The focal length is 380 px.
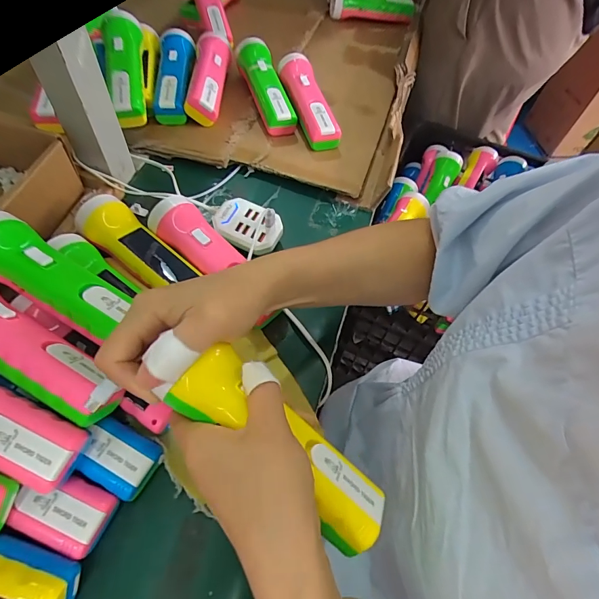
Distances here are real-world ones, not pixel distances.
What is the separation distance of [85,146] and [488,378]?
44.9cm

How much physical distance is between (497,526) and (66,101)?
1.584ft

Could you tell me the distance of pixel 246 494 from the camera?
184mm

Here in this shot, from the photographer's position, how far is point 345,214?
47.5 cm

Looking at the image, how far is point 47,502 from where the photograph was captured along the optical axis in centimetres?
25.5

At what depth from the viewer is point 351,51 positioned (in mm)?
680

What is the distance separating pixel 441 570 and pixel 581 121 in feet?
6.639

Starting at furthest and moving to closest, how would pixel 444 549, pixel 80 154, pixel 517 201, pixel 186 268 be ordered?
pixel 80 154, pixel 186 268, pixel 517 201, pixel 444 549

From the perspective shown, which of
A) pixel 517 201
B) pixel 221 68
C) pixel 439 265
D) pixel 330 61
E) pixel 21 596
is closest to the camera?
pixel 21 596

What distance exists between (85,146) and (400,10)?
0.685 metres

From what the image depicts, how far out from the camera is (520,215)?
263 millimetres

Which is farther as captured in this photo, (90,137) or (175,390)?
(90,137)

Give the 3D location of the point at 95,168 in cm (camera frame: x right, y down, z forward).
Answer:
(-23.3, -15.0, 43.3)

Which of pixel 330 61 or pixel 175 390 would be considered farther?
pixel 330 61

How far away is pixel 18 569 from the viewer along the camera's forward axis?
230 mm

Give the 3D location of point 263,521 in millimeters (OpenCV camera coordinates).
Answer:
(-17, 106, 180)

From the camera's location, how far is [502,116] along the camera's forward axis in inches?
29.68

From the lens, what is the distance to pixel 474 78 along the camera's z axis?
2.179 feet

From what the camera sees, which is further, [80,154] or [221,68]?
[221,68]

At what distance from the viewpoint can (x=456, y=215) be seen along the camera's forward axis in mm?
290

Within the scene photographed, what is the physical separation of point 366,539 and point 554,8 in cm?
76.1

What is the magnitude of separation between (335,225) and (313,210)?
3.6 centimetres

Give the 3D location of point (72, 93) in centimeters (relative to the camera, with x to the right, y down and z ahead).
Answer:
(-21.7, -19.7, 36.2)
